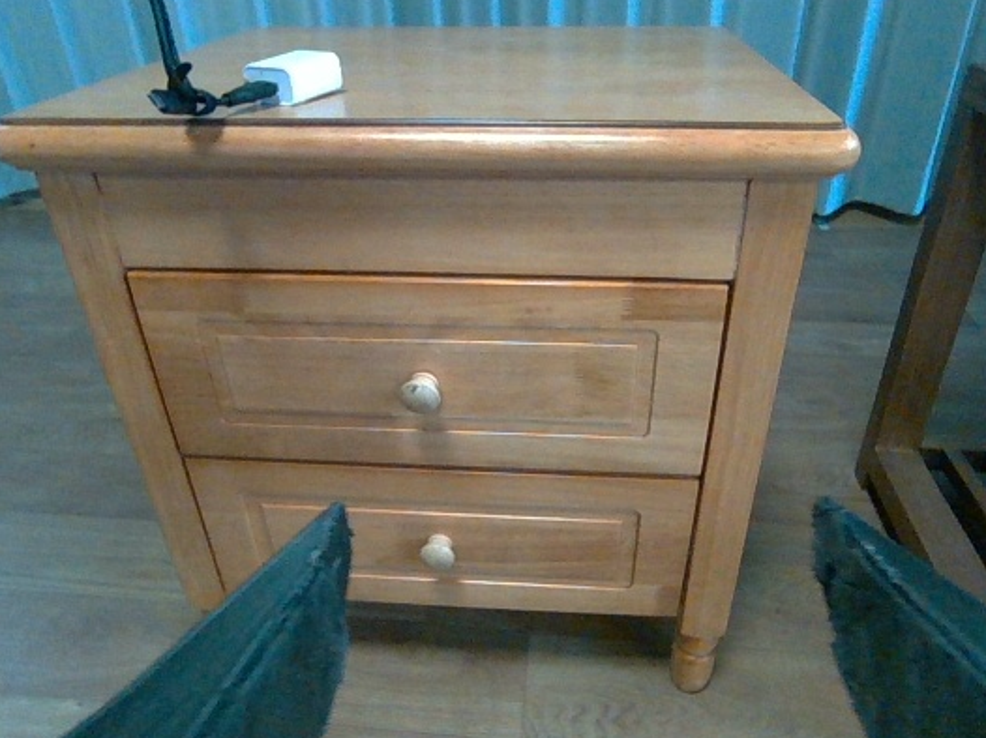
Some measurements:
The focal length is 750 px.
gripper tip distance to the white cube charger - 0.410 m
